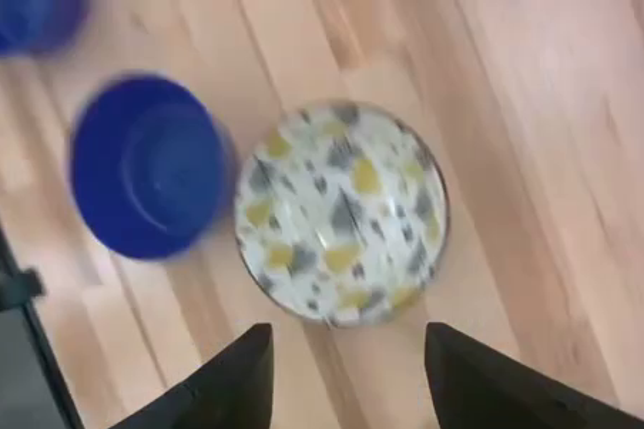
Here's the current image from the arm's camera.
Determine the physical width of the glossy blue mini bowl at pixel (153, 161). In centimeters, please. Something like 11.1 cm.
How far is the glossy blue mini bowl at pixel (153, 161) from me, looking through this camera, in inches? Around 13.3 in.
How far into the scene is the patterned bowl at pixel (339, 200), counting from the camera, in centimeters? Approximately 27.3 cm.
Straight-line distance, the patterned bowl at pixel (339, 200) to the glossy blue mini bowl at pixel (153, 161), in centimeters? Just about 15.3 cm.
